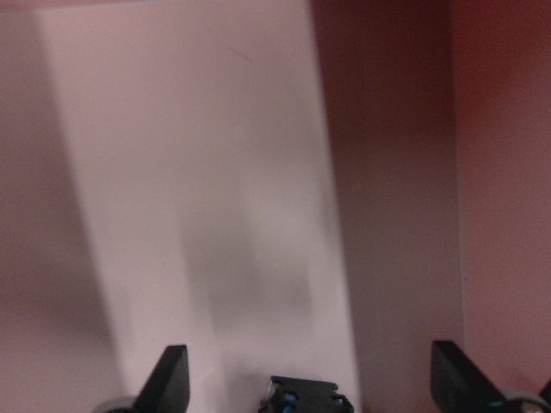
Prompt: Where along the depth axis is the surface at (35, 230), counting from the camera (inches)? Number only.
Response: 6

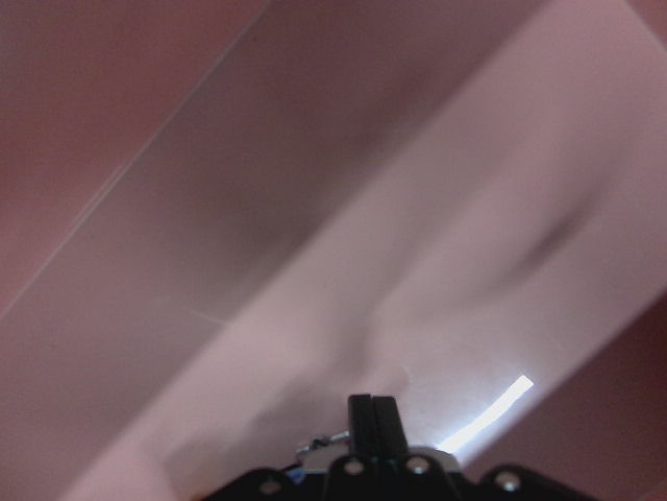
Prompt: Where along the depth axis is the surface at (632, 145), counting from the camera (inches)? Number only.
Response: 6

